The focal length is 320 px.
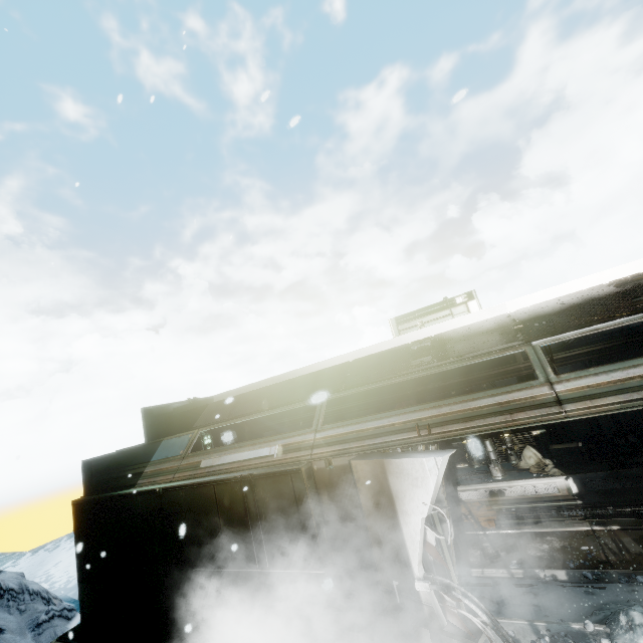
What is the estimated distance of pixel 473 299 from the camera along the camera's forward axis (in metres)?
9.27

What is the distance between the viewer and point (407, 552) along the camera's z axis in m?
3.86

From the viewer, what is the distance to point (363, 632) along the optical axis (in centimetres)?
462

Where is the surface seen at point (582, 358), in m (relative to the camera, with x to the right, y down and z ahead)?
(7.53, 1.06, 9.28)

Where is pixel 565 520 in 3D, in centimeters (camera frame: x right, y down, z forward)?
(554, 454, 731)

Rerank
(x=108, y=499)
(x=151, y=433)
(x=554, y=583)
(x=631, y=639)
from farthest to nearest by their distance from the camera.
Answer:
(x=151, y=433) > (x=108, y=499) > (x=554, y=583) > (x=631, y=639)

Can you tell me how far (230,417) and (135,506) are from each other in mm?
2718

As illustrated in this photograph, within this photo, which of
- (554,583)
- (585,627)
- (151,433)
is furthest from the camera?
(151,433)

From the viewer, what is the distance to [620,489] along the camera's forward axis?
7859 mm

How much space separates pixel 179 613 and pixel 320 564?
11.7 ft

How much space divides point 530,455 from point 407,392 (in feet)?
13.3

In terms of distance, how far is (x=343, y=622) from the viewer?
4703 mm

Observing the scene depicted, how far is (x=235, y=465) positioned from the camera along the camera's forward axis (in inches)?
242

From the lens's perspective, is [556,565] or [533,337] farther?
[556,565]

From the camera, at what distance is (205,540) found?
19.4 feet

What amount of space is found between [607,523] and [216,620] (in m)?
8.04

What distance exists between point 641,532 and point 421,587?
594 cm

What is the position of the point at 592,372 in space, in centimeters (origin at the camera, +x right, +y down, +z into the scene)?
(331, 62, 394)

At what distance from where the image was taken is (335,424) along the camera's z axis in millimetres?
5562

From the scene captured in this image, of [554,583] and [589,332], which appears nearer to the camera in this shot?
[589,332]

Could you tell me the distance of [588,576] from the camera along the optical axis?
5.47 m

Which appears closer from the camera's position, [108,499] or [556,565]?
[556,565]

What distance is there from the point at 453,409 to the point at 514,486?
263 inches
